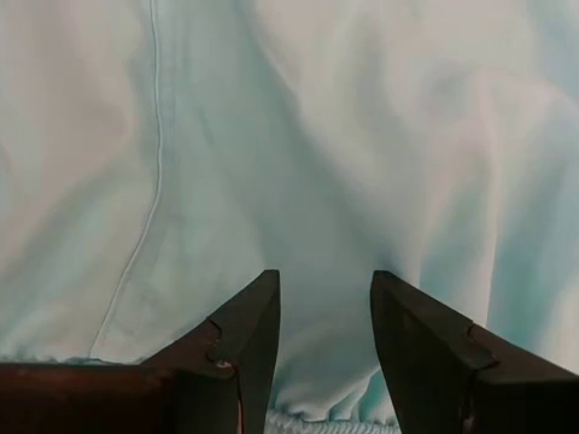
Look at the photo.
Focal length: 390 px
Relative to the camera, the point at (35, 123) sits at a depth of 13 cm.
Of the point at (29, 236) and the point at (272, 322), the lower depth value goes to the point at (272, 322).
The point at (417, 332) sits 7 cm from the camera.
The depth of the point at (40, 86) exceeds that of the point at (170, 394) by 10 cm.
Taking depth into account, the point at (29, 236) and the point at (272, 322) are 10 cm apart.
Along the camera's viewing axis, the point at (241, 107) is 14 cm out.
